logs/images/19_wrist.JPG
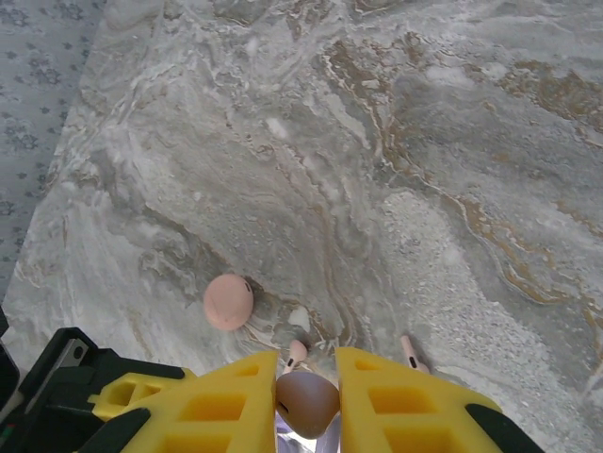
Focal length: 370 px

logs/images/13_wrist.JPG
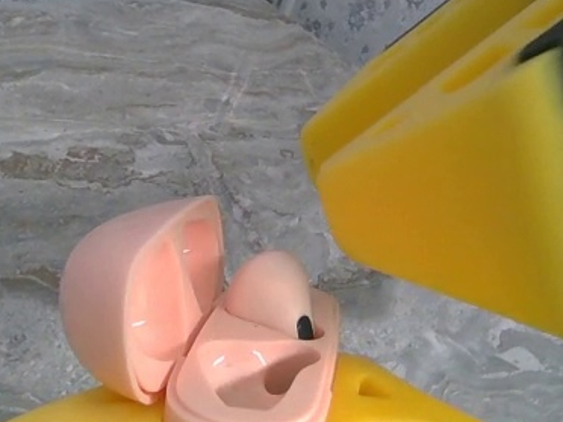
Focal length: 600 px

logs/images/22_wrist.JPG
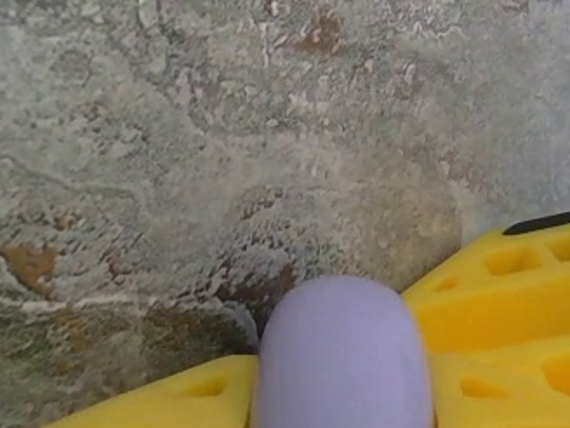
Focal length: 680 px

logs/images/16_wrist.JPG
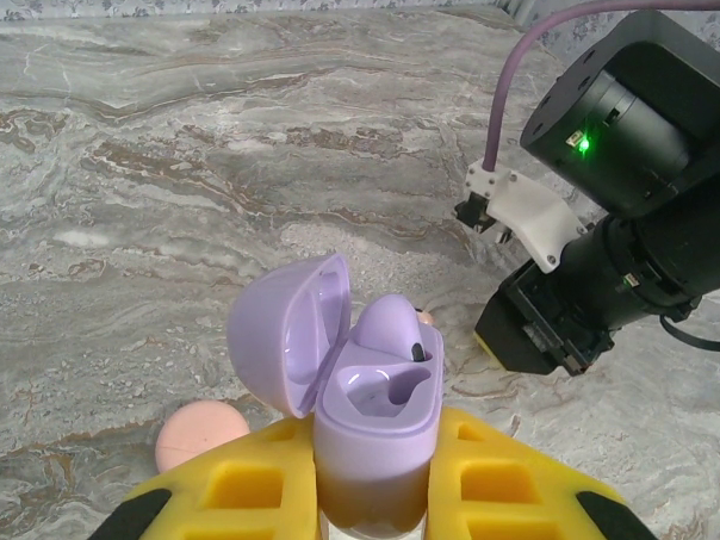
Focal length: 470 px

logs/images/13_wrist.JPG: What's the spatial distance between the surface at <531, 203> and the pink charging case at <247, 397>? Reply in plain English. Straight-line distance, the surface at <531, 203> to the pink charging case at <247, 397>: 43 mm.
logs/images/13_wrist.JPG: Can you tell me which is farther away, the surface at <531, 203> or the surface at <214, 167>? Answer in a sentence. Comparing the surface at <531, 203> with the surface at <214, 167>, the object at greater depth is the surface at <214, 167>.
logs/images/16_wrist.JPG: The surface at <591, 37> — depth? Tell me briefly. The scene depth at the surface at <591, 37> is 717 mm.
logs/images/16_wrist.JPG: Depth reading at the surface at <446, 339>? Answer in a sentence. Along the camera's viewing axis, the surface at <446, 339> is 351 mm out.
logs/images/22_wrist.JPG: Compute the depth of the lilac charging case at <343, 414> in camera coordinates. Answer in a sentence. The lilac charging case at <343, 414> sits 69 mm from the camera.
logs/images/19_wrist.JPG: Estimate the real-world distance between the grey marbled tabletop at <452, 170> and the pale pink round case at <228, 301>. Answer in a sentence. The direct distance between the grey marbled tabletop at <452, 170> and the pale pink round case at <228, 301> works out to 208 mm.
